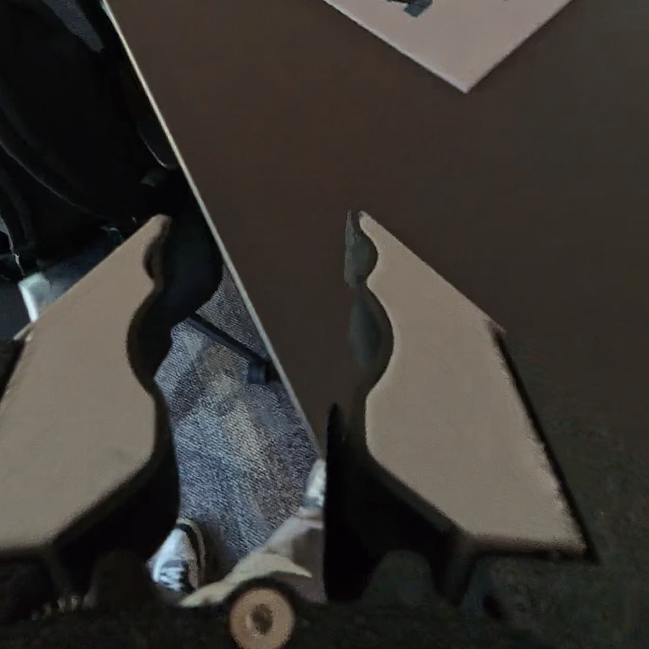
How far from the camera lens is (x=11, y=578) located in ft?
0.19

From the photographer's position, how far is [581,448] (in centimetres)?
7.9

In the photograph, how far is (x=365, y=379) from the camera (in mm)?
178

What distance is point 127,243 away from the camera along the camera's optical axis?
0.367ft

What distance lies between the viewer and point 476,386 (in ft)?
0.28

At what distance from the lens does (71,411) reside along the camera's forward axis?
0.251ft

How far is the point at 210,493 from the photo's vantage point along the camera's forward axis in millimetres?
1228

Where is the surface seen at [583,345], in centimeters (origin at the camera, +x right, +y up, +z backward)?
(8.0, -0.5, -18.4)

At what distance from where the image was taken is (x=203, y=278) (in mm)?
905

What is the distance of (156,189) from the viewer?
2.934 ft

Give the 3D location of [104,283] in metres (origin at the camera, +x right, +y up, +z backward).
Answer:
(-0.043, 0.009, -0.101)

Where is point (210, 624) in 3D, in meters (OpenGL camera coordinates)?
(-0.011, -0.028, -0.053)
